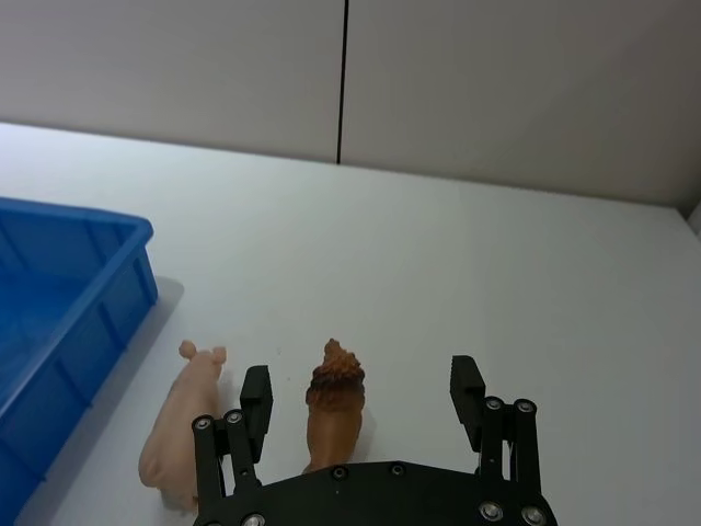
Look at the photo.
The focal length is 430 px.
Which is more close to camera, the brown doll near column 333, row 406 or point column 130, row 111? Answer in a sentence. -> Between the brown doll near column 333, row 406 and point column 130, row 111, the one more in the foreground is the brown doll near column 333, row 406.
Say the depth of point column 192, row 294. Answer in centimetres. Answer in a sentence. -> Point column 192, row 294 appears at a camera distance of 37.4 centimeters.
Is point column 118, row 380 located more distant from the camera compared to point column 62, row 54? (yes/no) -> no
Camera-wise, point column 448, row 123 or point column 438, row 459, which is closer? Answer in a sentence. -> For point column 448, row 123 versus point column 438, row 459, closer to the camera is point column 438, row 459.
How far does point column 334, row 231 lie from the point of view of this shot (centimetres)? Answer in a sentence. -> The distance between the lens and point column 334, row 231 is 45.1 centimeters.
